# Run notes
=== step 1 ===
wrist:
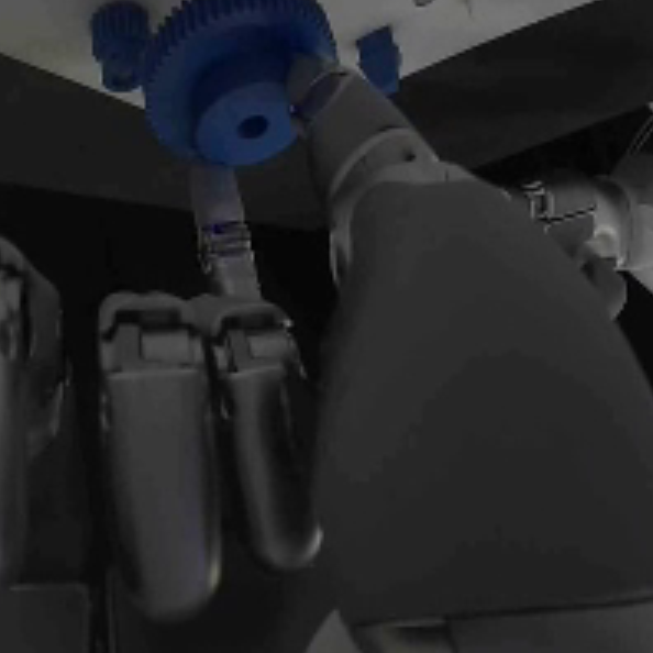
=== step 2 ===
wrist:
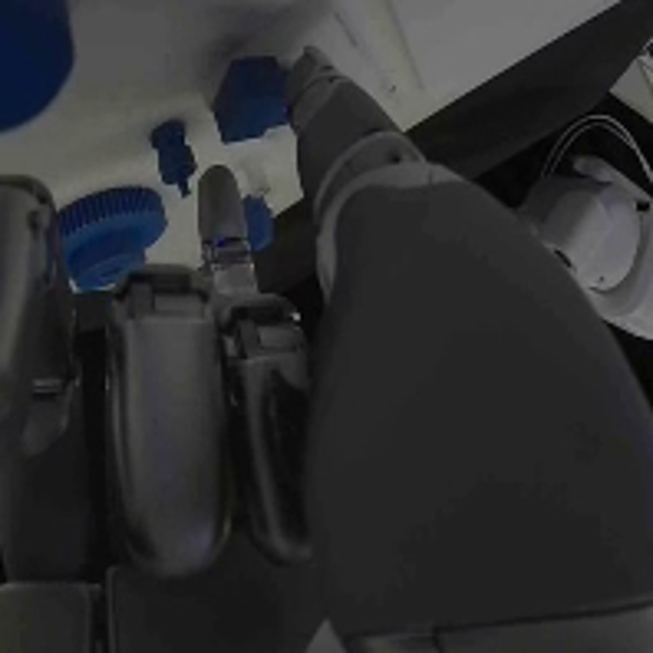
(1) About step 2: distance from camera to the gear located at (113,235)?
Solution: ~0.173m
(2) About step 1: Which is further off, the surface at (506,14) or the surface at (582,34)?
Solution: the surface at (582,34)
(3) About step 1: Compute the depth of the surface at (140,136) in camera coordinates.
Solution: ~0.227m
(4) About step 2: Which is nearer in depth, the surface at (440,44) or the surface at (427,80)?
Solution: the surface at (440,44)
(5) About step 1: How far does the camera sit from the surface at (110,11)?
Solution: ~0.121m
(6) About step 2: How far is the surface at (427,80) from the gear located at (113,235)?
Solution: ~0.156m
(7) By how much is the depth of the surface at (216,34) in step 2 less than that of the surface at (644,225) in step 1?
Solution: 0.187m
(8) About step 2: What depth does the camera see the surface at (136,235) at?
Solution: ~0.185m
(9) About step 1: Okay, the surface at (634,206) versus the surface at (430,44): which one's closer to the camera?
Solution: the surface at (430,44)
